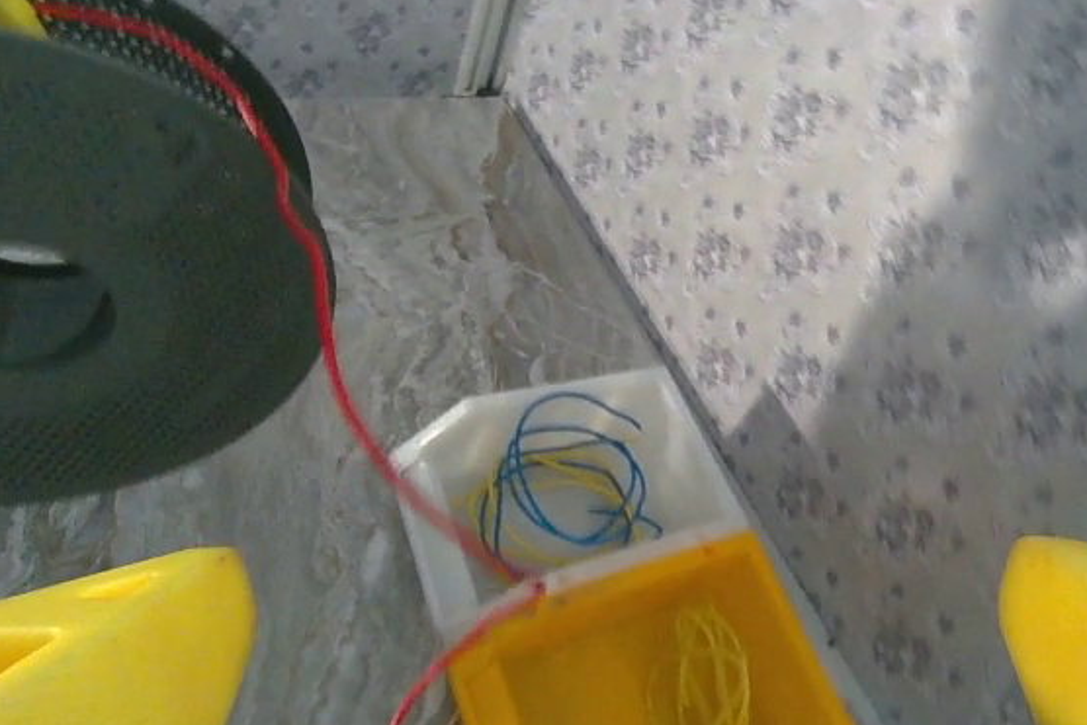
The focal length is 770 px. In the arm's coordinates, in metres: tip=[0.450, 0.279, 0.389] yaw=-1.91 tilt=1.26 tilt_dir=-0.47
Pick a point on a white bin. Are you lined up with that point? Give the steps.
White bin: at (421, 530)
Spot straight below the gripper: below the picture
Error right in the picture ≈ 0.006 m
Error up in the picture ≈ 0.174 m
Picture right, in the arm's axes = (cos(yaw), sin(yaw)) = (cos(-1.91), sin(-1.91)) = (-0.333, -0.943)
Picture up, in the arm's axes = (-sin(yaw), cos(yaw)) = (0.943, -0.333)
Move = error right × picture right + error up × picture up = 0.006 × (-0.333, -0.943) + 0.174 × (0.943, -0.333) = (0.162, -0.064) m
Goal = tip + move = (0.450, 0.279) + (0.162, -0.064) = (0.612, 0.215) m
Distance to move = √(0.162² + (-0.064)²) = 0.174 m
Lined up (within 0.02 m)? 0.174 ≥ 0.02, so no
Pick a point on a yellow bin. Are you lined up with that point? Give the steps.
Yellow bin: at (491, 692)
Spot straight below the gripper: below the picture
Error right in the picture ≈ 0.053 m
Error up in the picture ≈ 0.090 m
Picture right, in the arm's axes = (cos(yaw), sin(yaw)) = (cos(-1.91), sin(-1.91)) = (-0.333, -0.943)
Picture up, in the arm's axes = (-sin(yaw), cos(yaw)) = (0.943, -0.333)
Move = error right × picture right + error up × picture up = 0.053 × (-0.333, -0.943) + 0.090 × (0.943, -0.333) = (0.067, -0.080) m
Goal = tip + move = (0.450, 0.279) + (0.067, -0.080) = (0.517, 0.199) m
Distance to move = √(0.067² + (-0.080)²) = 0.104 m
Lined up (within 0.02 m)? 0.104 ≥ 0.02, so no
